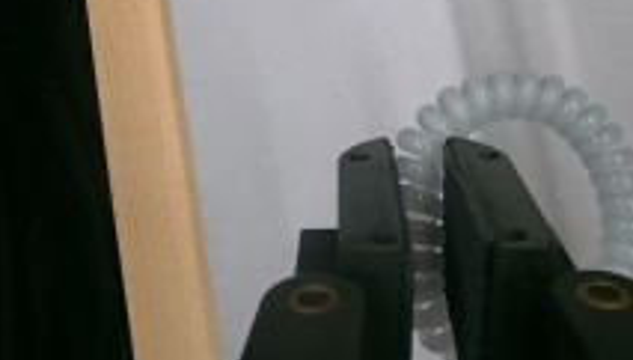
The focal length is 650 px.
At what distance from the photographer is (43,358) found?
0.854 ft

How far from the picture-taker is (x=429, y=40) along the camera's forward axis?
205 mm

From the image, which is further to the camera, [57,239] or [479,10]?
[57,239]

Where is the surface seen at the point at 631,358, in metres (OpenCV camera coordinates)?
(0.029, 0.016, 0.058)

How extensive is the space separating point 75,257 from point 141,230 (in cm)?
5.5

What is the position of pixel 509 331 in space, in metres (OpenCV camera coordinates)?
(0.022, 0.017, 0.074)

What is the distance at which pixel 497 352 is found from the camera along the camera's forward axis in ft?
0.244

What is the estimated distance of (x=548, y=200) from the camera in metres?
0.194

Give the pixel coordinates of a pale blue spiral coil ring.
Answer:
(613, 188)

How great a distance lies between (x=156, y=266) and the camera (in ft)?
0.765

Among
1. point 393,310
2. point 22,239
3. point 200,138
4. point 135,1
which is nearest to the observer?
point 393,310

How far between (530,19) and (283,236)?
0.344 feet

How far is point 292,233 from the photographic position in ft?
0.682

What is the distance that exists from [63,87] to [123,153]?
0.090 metres

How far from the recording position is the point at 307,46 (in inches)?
8.32

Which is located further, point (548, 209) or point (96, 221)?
point (96, 221)

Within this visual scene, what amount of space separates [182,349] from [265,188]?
64 mm

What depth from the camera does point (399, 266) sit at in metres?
0.074
